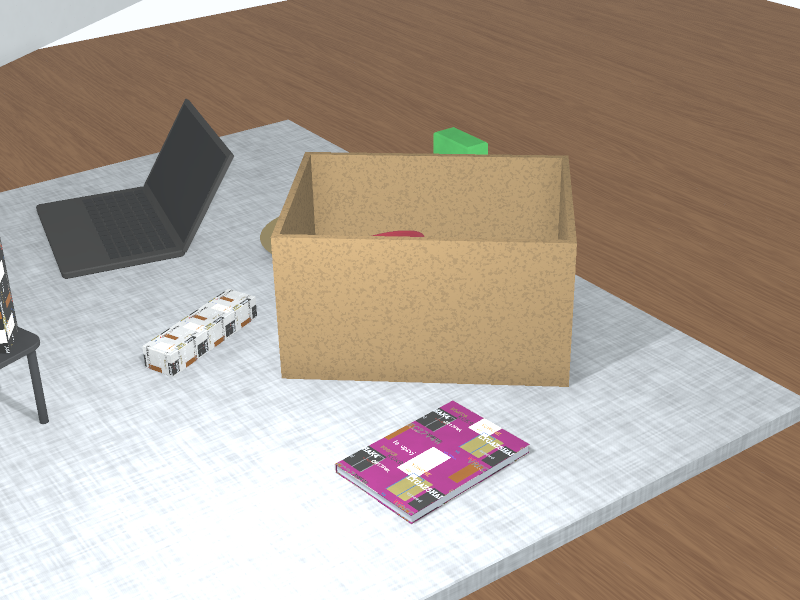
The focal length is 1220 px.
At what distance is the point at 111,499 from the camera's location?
4.860 ft

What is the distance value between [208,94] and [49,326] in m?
3.590

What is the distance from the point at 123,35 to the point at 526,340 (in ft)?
16.162

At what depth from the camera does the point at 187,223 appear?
2.065m

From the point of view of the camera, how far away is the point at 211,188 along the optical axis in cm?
202.7

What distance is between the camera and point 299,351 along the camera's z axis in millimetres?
1690

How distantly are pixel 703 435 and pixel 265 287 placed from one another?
2.431 feet

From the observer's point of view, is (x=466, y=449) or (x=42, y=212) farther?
(x=42, y=212)

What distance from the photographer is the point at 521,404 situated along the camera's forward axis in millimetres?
1645

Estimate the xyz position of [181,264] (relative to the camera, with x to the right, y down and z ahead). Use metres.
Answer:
(-0.363, -0.059, 2.030)

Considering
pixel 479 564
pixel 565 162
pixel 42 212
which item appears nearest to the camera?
pixel 479 564

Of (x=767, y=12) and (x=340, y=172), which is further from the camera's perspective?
(x=767, y=12)

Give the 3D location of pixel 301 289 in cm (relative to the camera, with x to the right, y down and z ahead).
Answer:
(-13.2, -1.4, 164.2)

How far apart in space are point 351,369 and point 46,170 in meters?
3.207

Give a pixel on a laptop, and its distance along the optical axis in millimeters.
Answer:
[143,210], 2194 millimeters

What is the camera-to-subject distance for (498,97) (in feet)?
17.076

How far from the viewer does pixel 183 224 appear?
6.816 ft

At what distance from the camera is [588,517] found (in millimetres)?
1443
